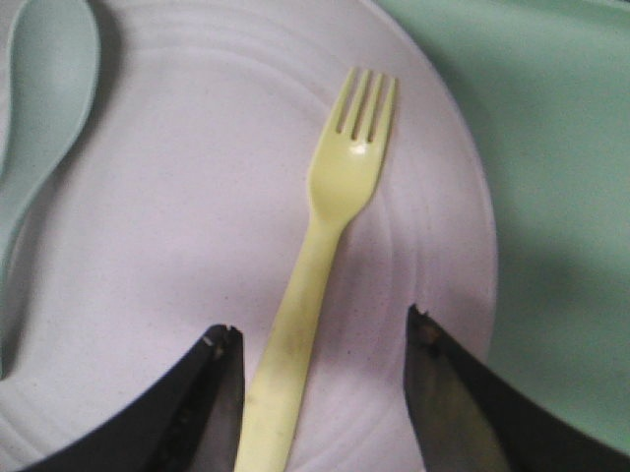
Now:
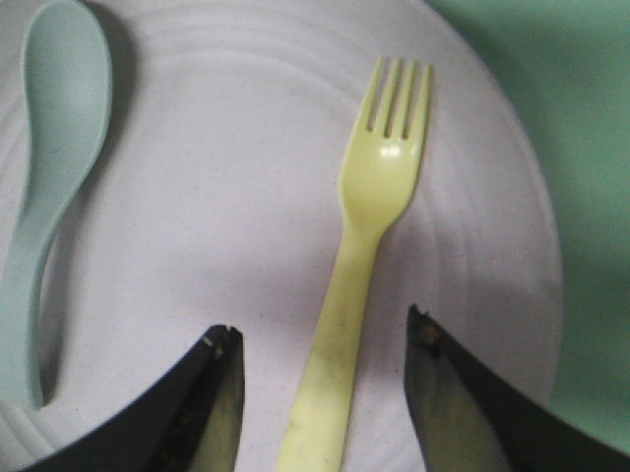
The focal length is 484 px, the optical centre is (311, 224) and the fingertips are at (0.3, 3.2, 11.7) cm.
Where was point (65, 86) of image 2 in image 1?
[51, 68]
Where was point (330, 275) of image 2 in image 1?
[295, 262]
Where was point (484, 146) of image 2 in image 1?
[438, 153]
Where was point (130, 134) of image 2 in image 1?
[110, 119]
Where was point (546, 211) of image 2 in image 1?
[487, 213]
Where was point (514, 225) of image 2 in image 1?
[459, 223]
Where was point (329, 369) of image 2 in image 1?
[287, 349]
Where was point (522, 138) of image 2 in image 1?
[470, 146]
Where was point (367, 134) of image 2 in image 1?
[336, 135]
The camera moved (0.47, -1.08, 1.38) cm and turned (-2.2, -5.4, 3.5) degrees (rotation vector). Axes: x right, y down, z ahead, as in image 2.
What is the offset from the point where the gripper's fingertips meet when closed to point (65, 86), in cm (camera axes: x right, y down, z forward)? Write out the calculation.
Match in image 1: (51, 68)
Lens distortion: small
With the camera's turn undone = (51, 68) rotated by (2.2, 5.4, -3.5) degrees = (95, 69)
Shift in x = 95 - 65 = 30 px
Pixels from centre = 95 - 311 = -216 px
Depth = (focal length * move right - pixels from centre * move ahead) / shift = (484 * 0.47 - (-216) * 1.38) / 30 = (227.48 - (-298.08)) / 30 = 525.56 / 30 = 17.5 cm
Right of the camera = (x - centre x) * depth / focal length = (65 - 311) * 17.5 / 484 = -8.9 cm
Down from the camera = (y - centre y) * depth / focal length = (86 - 224) * 17.5 / 484 = -5.0 cm
From the fingertips = (right, down, depth) - fingertips = (-8.9, -5.0, 17.5) - (0.3, 3.2, 11.7) = (-9.2, -8.2, 5.8) cm
Between the fingers? no
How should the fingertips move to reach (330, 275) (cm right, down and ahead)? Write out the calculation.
Match in image 1: (295, 262)
Lens distortion: small
With the camera's turn undone = (295, 262) rotated by (2.2, 5.4, -3.5) degrees = (342, 243)
Shift in y = 243 - 275 = -32 px
Pixels from centre = 243 - 224 = 19 px
Depth = (focal length * move down - pixels from centre * move ahead) / shift = (484 * (-1.08) - 19 * 1.38) / (-32) = (-522.72 - 26.22) / (-32) = -548.94 / (-32) = 17.2 cm
Right of the camera = (x - centre x) * depth / focal length = (330 - 311) * 17.2 / 484 = 0.7 cm
Down from the camera = (y - centre y) * depth / focal length = (275 - 224) * 17.2 / 484 = 1.8 cm
From the fingertips = (right, down, depth) - fingertips = (0.7, 1.8, 17.2) - (0.3, 3.2, 11.7) = (0.4, -1.4, 5.5) cm
Between the fingers? no
